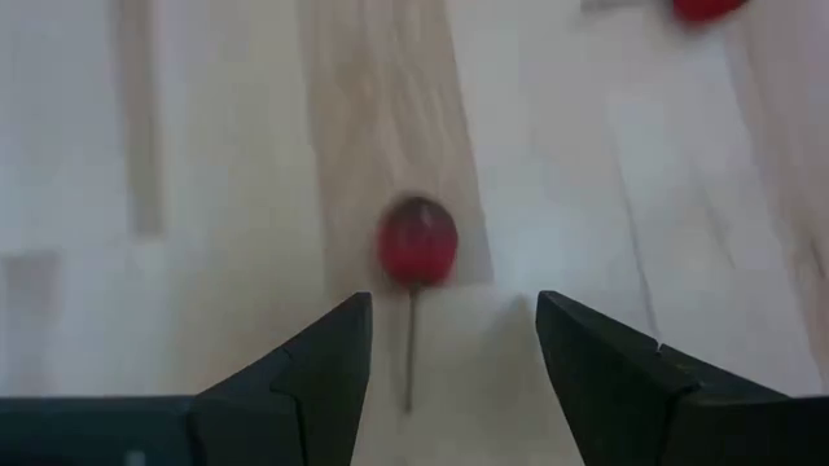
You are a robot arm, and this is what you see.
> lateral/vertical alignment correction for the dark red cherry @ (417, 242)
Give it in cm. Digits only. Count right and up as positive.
-1.0, 1.6
